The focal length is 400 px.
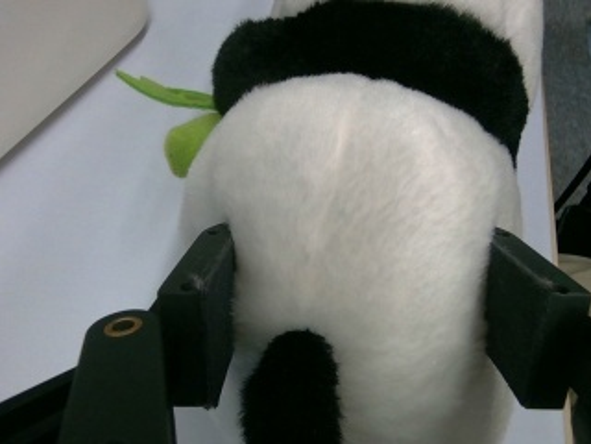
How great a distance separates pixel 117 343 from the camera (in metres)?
0.06

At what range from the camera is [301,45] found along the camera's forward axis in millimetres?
117

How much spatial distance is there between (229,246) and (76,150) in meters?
0.22

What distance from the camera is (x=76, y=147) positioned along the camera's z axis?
0.26 metres

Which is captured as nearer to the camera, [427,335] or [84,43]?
[427,335]

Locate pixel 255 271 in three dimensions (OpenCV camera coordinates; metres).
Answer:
(-0.009, 0.011, 0.090)

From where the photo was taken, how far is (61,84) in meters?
0.26

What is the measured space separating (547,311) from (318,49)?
9.6cm

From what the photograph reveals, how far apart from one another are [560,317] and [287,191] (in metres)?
0.06

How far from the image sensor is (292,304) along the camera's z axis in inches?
3.39

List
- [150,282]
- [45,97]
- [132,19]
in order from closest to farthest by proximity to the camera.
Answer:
1. [150,282]
2. [45,97]
3. [132,19]

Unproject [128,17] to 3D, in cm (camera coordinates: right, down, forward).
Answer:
(-11.5, -14.1, 28.1)

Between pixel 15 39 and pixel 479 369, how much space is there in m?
0.27

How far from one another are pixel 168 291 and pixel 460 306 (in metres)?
0.06

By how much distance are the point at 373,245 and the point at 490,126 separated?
48 millimetres

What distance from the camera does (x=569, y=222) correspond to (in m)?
0.42

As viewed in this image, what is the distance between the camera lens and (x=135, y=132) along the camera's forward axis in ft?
0.87

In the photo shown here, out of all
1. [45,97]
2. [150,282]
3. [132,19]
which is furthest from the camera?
[132,19]

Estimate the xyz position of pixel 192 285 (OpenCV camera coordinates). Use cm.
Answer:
(-1.8, 1.1, 7.3)

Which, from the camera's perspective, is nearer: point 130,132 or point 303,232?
point 303,232

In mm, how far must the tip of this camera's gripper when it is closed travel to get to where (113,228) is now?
173

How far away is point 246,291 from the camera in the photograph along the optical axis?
0.09 meters

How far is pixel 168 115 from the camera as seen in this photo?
0.886 ft

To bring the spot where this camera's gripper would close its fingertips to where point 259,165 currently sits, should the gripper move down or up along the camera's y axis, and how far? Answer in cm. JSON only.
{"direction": "up", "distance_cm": 2.0}

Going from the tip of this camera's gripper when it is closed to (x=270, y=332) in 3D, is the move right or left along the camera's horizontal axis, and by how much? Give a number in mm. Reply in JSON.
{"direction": "left", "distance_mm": 21}

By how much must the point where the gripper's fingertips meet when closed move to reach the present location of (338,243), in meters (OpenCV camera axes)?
(-0.007, -0.003, -0.030)

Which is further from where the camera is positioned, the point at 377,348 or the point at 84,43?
the point at 84,43
